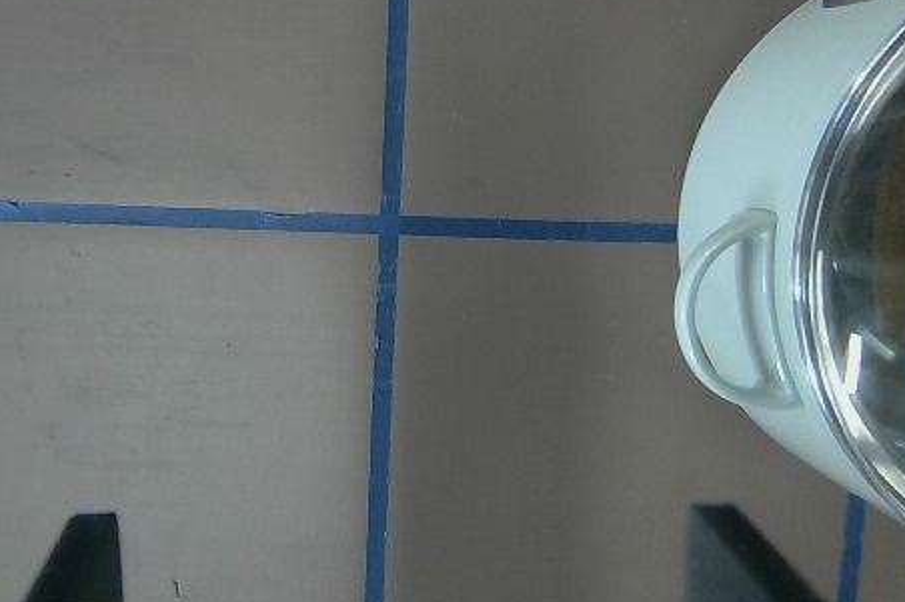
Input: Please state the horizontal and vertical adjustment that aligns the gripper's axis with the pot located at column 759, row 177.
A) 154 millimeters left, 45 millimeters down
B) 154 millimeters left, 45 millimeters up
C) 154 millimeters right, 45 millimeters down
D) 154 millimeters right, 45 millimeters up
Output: D
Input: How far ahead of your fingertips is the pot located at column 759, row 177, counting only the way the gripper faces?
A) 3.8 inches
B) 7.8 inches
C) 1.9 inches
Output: B
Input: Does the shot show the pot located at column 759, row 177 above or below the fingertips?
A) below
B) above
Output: B
